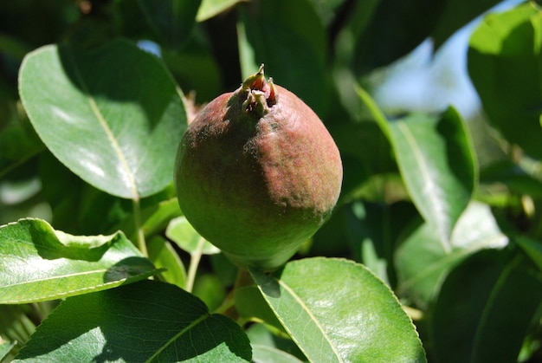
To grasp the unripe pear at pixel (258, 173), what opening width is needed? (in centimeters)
4.3
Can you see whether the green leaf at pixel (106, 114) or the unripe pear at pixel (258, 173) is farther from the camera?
green leaf
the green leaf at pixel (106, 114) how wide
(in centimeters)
3.8
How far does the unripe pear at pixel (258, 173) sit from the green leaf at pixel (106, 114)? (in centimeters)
7.7
